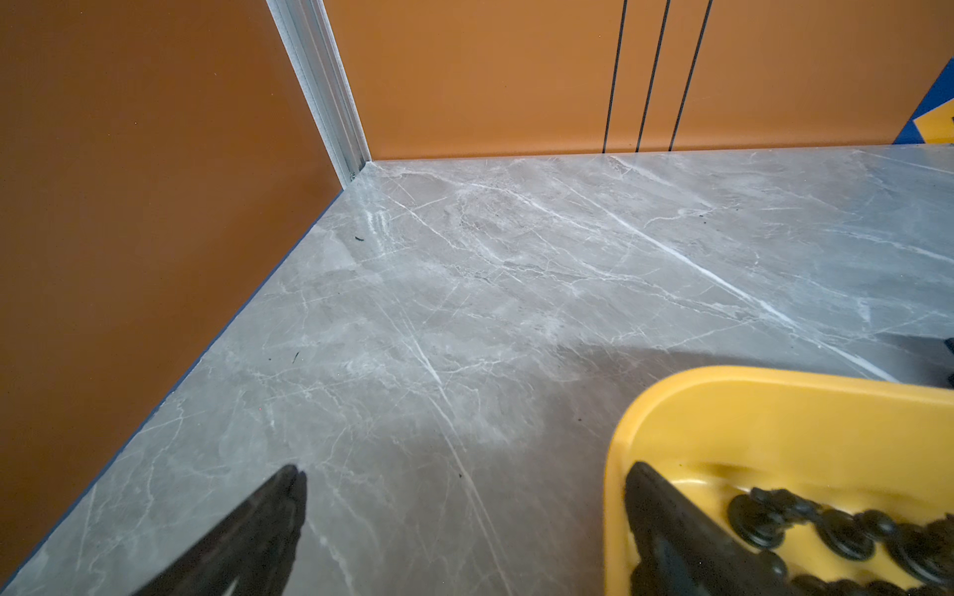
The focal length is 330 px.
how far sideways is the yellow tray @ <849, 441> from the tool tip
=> right: 14 cm
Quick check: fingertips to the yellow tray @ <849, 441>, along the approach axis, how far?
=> about 2 cm
